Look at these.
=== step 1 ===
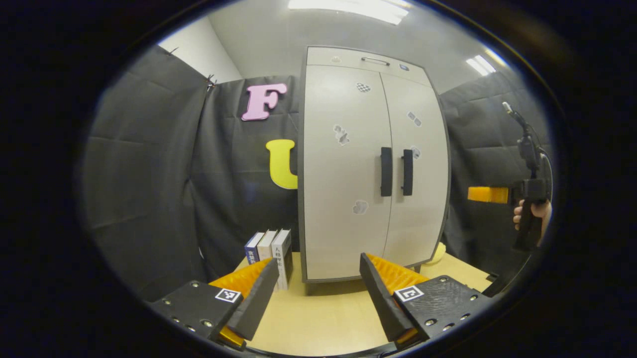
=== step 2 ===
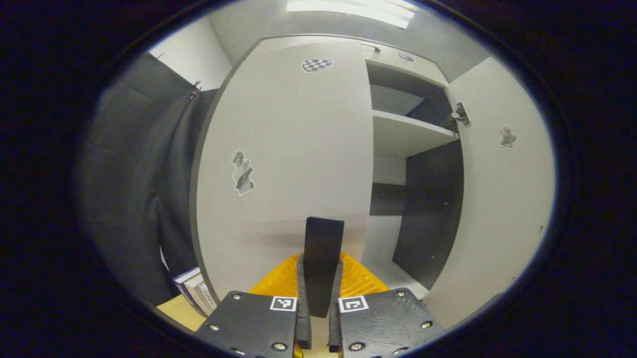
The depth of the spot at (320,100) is 214 millimetres.
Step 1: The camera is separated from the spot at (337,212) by 464 millimetres.
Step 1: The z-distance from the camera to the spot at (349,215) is 467 millimetres.
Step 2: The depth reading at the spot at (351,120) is 208 millimetres.
